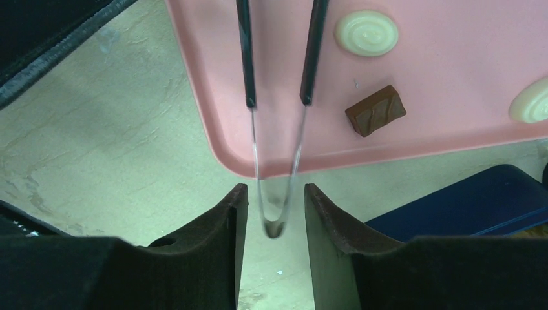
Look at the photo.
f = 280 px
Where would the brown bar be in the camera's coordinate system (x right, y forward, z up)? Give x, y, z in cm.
(6.7, 18.7, 3.4)
